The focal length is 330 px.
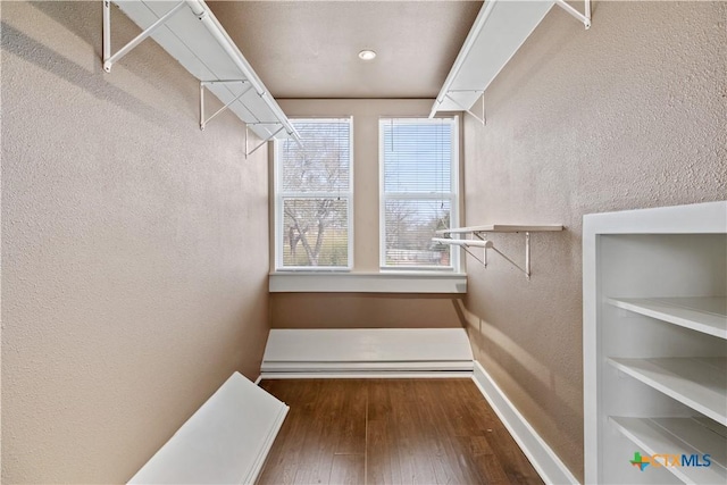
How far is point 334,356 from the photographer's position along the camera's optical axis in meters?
2.82

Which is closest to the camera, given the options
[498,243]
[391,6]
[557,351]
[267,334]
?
[557,351]

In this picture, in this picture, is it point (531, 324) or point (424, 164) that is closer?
point (531, 324)

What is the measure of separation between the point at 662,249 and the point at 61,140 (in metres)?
1.90

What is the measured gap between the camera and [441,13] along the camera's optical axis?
183 cm

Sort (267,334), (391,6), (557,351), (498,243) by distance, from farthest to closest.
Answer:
1. (267,334)
2. (498,243)
3. (391,6)
4. (557,351)

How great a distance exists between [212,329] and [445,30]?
2226mm

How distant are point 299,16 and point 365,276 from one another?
194 centimetres

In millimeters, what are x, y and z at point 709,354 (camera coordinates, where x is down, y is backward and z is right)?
(355, -1053, 1093)

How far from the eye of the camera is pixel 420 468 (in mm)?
1671

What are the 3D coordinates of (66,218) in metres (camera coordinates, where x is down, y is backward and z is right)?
(-0.07, -0.99, -0.88)

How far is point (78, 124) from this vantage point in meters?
1.04

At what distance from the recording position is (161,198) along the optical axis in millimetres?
1443

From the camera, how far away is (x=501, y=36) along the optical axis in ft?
5.29

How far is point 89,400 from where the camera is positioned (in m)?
1.05

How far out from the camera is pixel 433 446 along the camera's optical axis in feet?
6.02

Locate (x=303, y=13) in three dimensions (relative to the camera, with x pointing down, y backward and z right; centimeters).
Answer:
(-125, -181, -32)

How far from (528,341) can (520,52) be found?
1.56 meters

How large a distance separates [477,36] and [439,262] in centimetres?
192

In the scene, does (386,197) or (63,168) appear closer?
(63,168)

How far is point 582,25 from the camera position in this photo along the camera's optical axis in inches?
51.2

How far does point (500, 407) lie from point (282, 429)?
1372 millimetres
